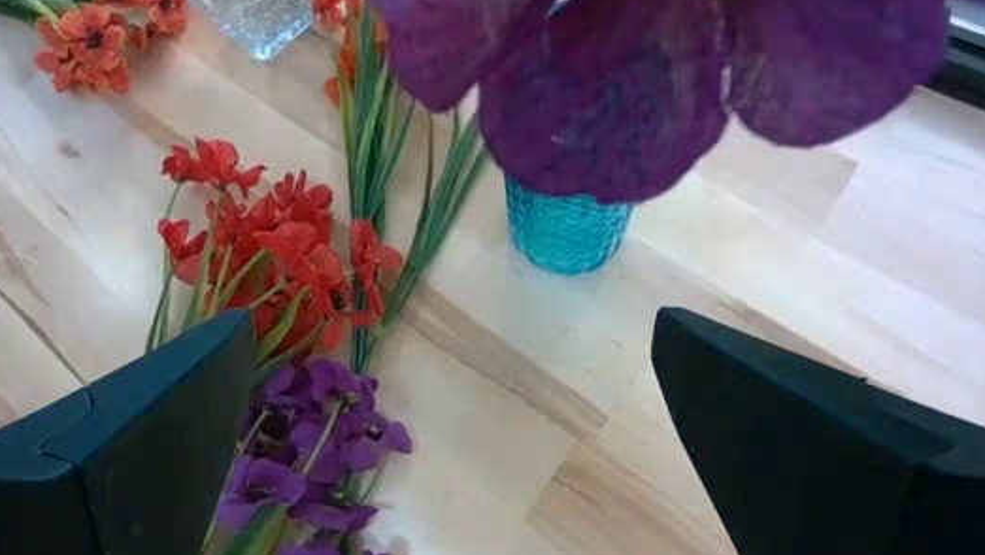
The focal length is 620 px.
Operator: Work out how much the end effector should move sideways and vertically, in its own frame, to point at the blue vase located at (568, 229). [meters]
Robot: The gripper should go 0.050m right and 0.025m down.
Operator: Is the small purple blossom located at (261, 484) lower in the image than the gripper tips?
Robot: Yes.
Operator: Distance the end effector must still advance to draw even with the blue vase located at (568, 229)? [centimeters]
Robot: 12.8cm from the fingertips.
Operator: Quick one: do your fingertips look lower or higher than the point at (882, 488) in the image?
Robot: In the image, the fingertips appear higher than the point at (882, 488).
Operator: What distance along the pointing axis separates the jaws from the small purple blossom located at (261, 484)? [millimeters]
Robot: Close to 100mm.
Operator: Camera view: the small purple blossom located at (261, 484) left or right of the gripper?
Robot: Left, I think.
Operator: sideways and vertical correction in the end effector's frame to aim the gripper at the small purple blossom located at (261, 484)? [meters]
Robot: Shift 0.072m left and 0.125m down.
